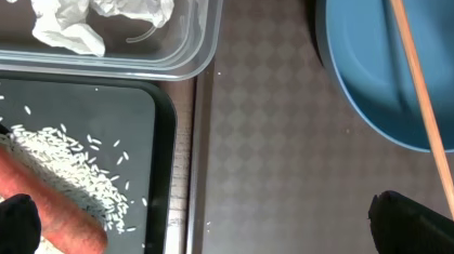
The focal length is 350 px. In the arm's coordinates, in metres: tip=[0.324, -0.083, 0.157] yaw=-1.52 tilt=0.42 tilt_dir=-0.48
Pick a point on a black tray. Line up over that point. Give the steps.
Black tray: pixel (116, 109)
Spot straight below the gripper: (150, 113)
Gap right in the image ≈ -0.023 m
Gap up in the image ≈ 0.002 m
Image right, in the arm's axes = (cos(yaw), sin(yaw)) = (cos(-1.52), sin(-1.52)) = (0.051, -0.999)
Image up, in the arm's axes = (-sin(yaw), cos(yaw)) = (0.999, 0.051)
Move = gap right · image right + gap up · image up = -0.023 · (0.051, -0.999) + 0.002 · (0.999, 0.051) = (0.001, 0.023) m
Goal = tip + move = (0.324, -0.083) + (0.001, 0.023) = (0.325, -0.060) m
Length of the move = √(0.001² + 0.023²) = 0.023 m
Lined up before moving (within 0.02 m)? 0.023 ≥ 0.02, so no
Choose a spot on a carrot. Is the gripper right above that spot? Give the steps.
Carrot: pixel (73, 229)
Spot straight below the gripper: (150, 113)
Gap right in the image ≈ -0.051 m
Gap up in the image ≈ -0.072 m
Image right, in the arm's axes = (cos(yaw), sin(yaw)) = (cos(-1.52), sin(-1.52)) = (0.051, -0.999)
Image up, in the arm's axes = (-sin(yaw), cos(yaw)) = (0.999, 0.051)
Move = gap right · image right + gap up · image up = -0.051 · (0.051, -0.999) + (-0.072) · (0.999, 0.051) = (-0.075, 0.047) m
Goal = tip + move = (0.324, -0.083) + (-0.075, 0.047) = (0.249, -0.036) m
Length of the move = √((-0.075)² + 0.047²) = 0.089 m
Lined up (within 0.02 m)? 0.089 ≥ 0.02, so no
